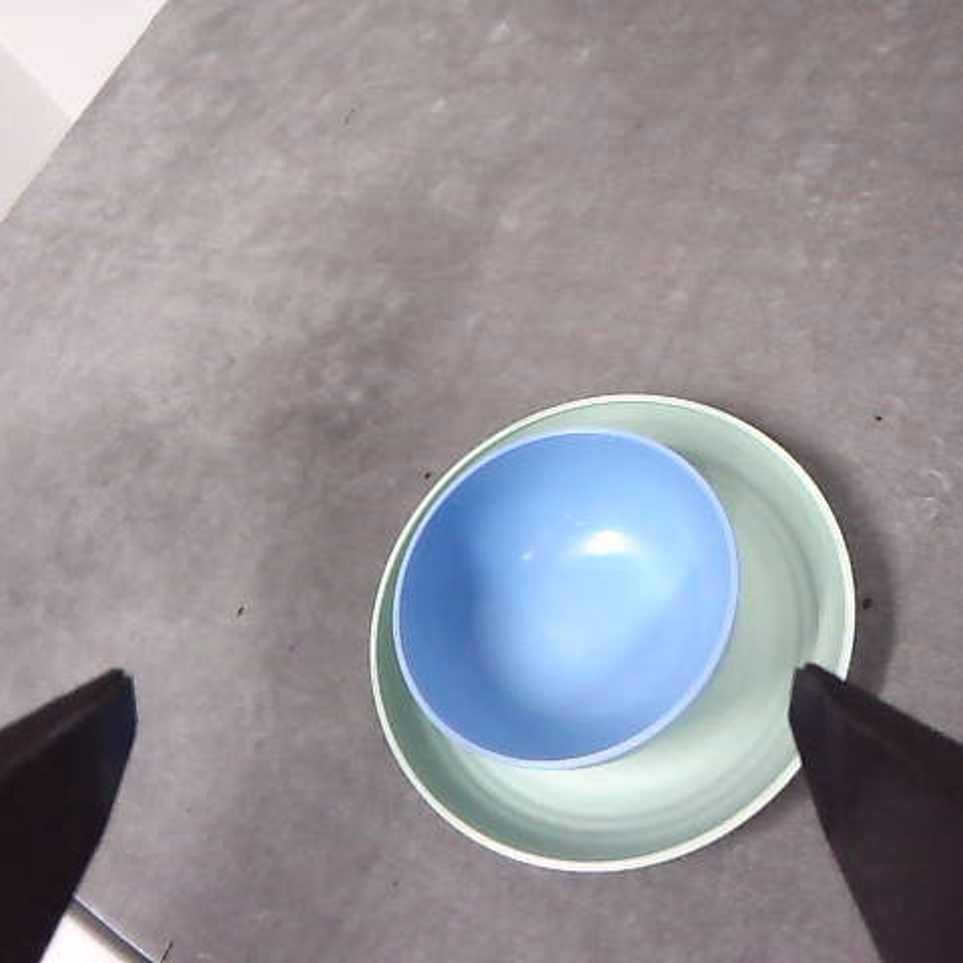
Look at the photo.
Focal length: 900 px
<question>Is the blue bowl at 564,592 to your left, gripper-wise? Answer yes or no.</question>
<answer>No</answer>
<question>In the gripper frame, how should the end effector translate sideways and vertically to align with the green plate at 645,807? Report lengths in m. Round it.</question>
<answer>Move the gripper 0.07 m to the right and 0.17 m down.</answer>
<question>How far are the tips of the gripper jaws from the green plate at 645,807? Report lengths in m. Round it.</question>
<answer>Looks like 0.25 m.</answer>
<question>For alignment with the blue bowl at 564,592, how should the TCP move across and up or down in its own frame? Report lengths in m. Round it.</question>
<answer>To line the gripper up with the blue bowl at 564,592 in its own frame, it should move 0.04 m to the right and 0.12 m down.</answer>
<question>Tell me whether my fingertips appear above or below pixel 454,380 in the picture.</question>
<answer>The fingertips appear below pixel 454,380 in the picture.</answer>
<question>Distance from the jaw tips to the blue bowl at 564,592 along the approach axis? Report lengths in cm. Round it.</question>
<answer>Something like 24 cm.</answer>
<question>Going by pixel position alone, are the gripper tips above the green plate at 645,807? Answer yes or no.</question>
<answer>Yes.</answer>
